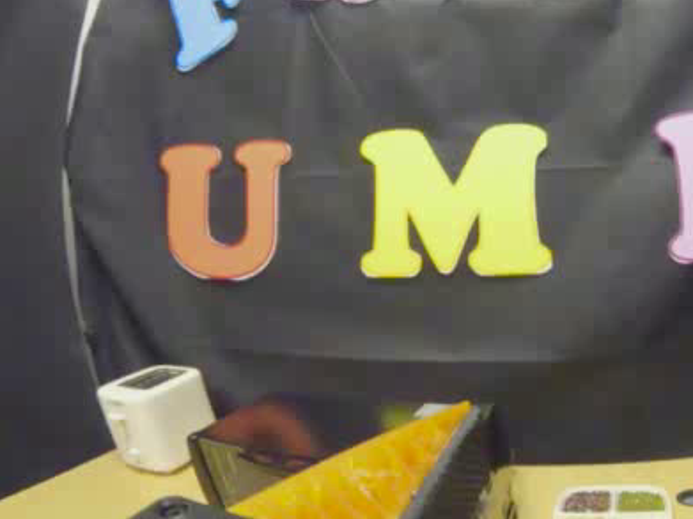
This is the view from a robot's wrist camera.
From the viewpoint of this photo, the spot at pixel (213, 395) is 122 centimetres away.
From the viewpoint of this photo, the spot at pixel (559, 261) is 94 centimetres away.
From the viewpoint of this photo, the spot at pixel (316, 507) is 11 centimetres away.
From the viewpoint of this photo, the spot at pixel (291, 169) is 113 centimetres away.
From the viewpoint of this photo, the spot at pixel (513, 50) is 96 centimetres away.
From the viewpoint of this photo, the spot at pixel (215, 0) is 117 centimetres away.
As the crow flies, the spot at pixel (513, 50) to the spot at pixel (291, 169) is 50 centimetres.
